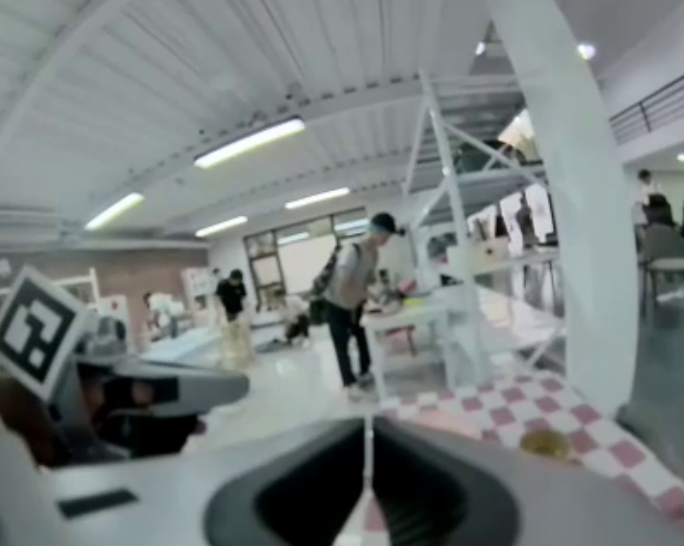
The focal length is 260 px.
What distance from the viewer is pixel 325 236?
4.491 meters

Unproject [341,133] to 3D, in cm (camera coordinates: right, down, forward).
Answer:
(-3.8, -188.2, 327.0)

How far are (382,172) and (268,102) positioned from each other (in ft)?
7.914

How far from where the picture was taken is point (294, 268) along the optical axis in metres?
4.603

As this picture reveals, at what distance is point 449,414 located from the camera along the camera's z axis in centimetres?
62.1

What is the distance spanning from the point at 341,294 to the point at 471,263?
130.3 cm

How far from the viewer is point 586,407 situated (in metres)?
0.452

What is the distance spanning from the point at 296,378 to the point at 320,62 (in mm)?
3170

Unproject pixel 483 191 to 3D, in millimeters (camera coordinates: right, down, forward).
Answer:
(848, -511, 1398)

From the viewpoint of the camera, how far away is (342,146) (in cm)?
366.7

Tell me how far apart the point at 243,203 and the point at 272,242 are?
924 mm

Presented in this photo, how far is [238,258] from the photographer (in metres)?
4.844

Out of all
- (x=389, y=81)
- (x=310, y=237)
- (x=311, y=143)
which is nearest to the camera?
(x=389, y=81)

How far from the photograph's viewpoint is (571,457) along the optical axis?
13.38 inches

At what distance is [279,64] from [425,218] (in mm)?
1805

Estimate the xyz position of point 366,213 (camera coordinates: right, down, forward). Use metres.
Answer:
(0.418, -1.023, 4.366)

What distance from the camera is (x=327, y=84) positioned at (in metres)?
2.234

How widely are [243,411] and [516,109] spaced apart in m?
3.203

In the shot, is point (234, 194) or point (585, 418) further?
point (234, 194)

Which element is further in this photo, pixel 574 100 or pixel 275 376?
pixel 275 376

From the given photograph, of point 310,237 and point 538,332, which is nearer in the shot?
point 538,332

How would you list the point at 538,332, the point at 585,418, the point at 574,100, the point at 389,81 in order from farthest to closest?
the point at 389,81, the point at 538,332, the point at 574,100, the point at 585,418

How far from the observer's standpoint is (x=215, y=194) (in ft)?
14.340
